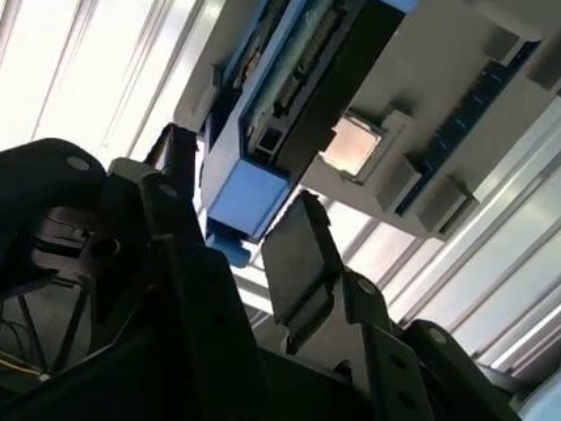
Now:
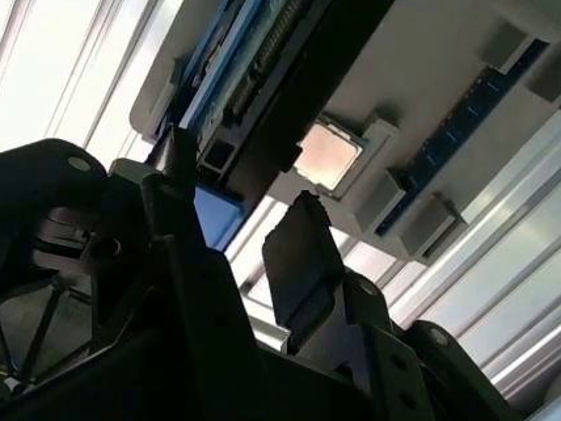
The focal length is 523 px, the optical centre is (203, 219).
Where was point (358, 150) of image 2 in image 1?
[377, 138]
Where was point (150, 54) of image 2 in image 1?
[190, 62]
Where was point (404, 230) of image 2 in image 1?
[421, 209]
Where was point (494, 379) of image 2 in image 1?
[511, 349]
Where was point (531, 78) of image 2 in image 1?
[530, 68]
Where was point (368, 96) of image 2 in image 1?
[385, 91]
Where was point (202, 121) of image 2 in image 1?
[251, 114]
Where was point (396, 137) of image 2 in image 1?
[411, 125]
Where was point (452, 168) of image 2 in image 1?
[463, 152]
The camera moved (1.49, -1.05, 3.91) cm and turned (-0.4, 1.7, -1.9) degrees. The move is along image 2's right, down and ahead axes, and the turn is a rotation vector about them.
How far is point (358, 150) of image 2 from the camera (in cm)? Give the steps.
In image 1: (377, 138)
Lens distortion: small
Corrected for the turn = (377, 138) rotated by (0.4, -1.7, 1.9) degrees = (363, 141)
Parallax in y = 141 - 150 = -9 px, too small to triangulate
Estimated depth: about 28.8 cm
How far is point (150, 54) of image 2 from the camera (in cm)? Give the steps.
In image 1: (190, 62)
Lens distortion: small
Corrected for the turn = (190, 62) rotated by (0.4, -1.7, 1.9) degrees = (180, 57)
Parallax in x = 180 - 150 = 30 px
Pixels from centre = 180 - 203 = -23 px
Depth = (focal length * move right - pixels from centre * move ahead) / parallax = (523 * 1.49 - (-23) * 3.91) / 30 = (779.27 - (-89.93)) / 30 = 869.2 / 30 = 29.0 cm
